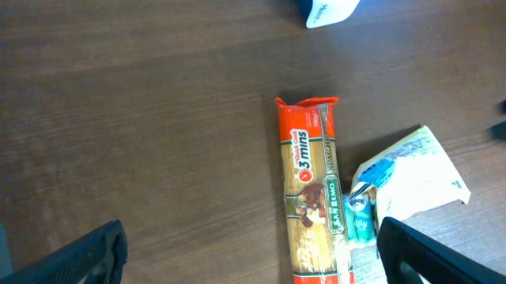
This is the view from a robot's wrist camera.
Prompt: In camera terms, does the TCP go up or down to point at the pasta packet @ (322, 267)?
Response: down

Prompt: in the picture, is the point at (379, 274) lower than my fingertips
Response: yes

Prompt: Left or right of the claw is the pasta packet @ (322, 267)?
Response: right

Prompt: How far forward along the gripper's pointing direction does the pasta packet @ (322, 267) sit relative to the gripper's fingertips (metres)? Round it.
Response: 0.16 m

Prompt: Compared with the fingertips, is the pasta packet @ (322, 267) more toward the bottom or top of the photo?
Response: bottom

